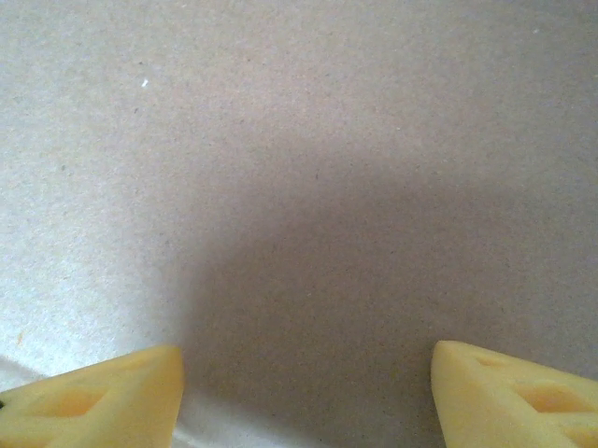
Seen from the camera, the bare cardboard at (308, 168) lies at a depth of 10 cm.
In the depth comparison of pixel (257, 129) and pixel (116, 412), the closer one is pixel (116, 412).
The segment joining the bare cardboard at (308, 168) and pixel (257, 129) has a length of 2 cm.
